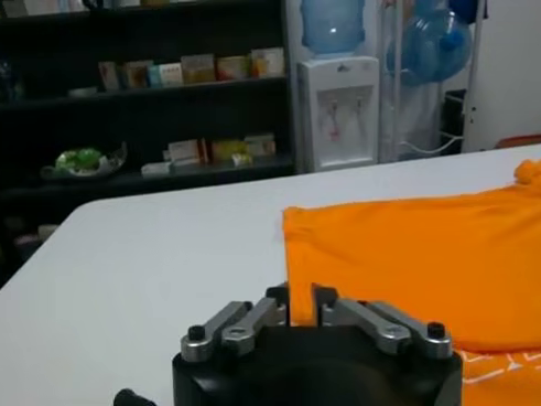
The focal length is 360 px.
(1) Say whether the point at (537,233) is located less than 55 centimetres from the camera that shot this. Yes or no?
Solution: yes
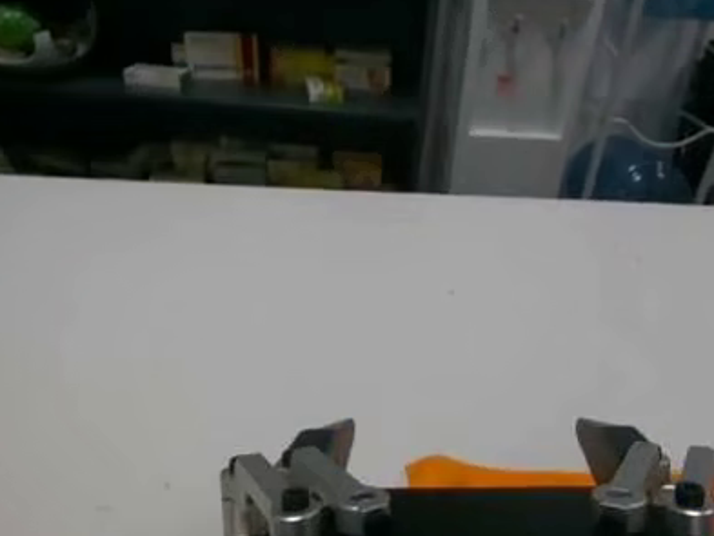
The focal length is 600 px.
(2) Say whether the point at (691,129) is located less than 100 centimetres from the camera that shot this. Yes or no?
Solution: no
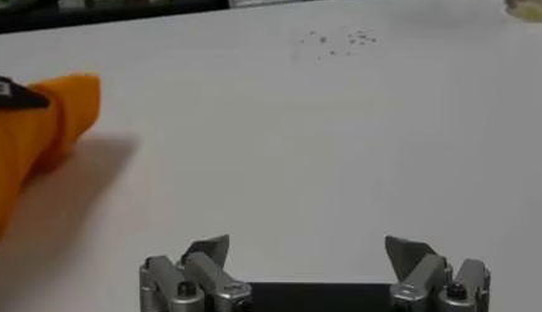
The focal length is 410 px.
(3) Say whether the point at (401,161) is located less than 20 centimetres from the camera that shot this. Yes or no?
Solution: no
